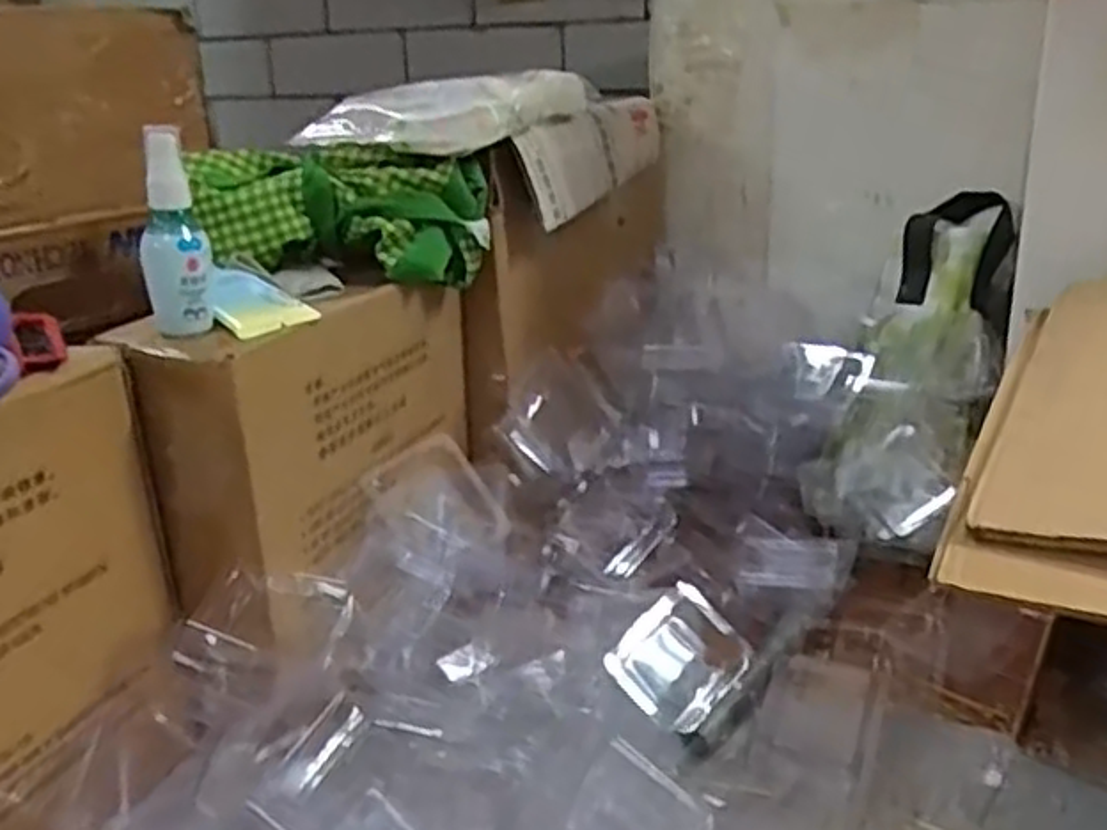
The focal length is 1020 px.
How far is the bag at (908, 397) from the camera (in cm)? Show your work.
Edges: (973, 191), (838, 537)
Physical span ≈ 31.5 cm
Span in pixels = √((973 - 838)² + (537 - 191)²) = 371 px
Distance from the camera = focal length × physical span / span in pixels = 1020 × 31.5 / 371 = 86.6 cm
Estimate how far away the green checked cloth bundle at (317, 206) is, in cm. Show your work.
Edges: (193, 197), (489, 225)
Physical span ≈ 21.6 cm
Span in pixels = √((489 - 193)² + (225 - 197)²) = 297 px
Distance from the camera = focal length × physical span / span in pixels = 1020 × 21.6 / 297 = 74.2 cm
